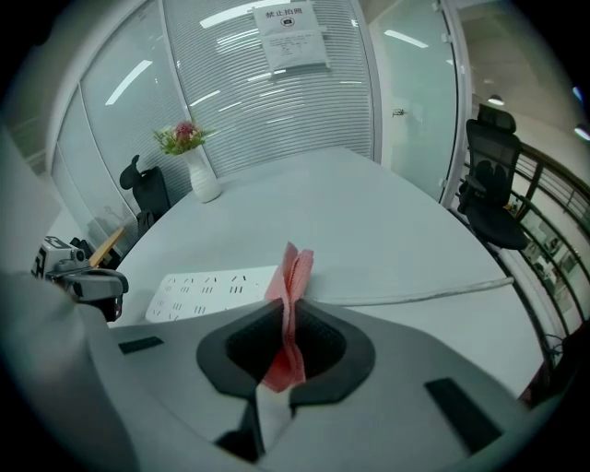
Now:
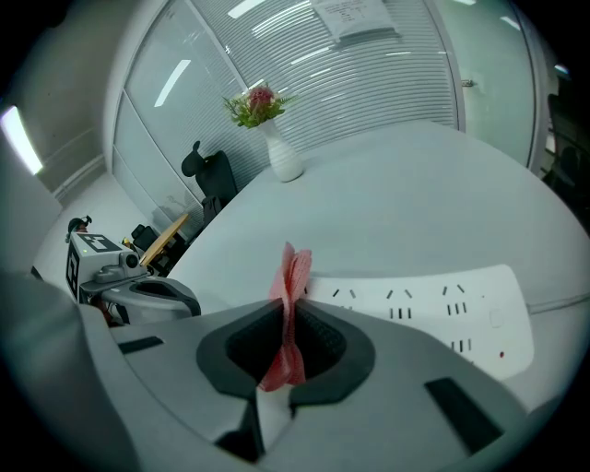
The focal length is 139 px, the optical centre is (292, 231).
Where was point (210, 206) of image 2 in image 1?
[144, 220]
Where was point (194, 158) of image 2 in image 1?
[132, 171]
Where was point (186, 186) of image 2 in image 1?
[123, 198]
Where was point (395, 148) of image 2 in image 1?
[293, 175]
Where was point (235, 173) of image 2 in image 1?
[169, 189]
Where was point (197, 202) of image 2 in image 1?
[133, 215]
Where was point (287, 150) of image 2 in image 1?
[206, 175]
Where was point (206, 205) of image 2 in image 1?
[140, 219]
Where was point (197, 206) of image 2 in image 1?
[133, 220]
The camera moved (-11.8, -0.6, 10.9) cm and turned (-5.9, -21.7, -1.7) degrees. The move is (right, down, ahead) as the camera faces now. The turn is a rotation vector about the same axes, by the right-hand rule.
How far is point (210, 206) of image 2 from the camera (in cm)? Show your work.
In image 1: (144, 220)
Lens distortion: too large to triangulate
Depth ≈ 100.1 cm
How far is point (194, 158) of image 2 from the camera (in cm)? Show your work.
In image 1: (132, 171)
Lens distortion: too large to triangulate
Depth ≈ 82.4 cm
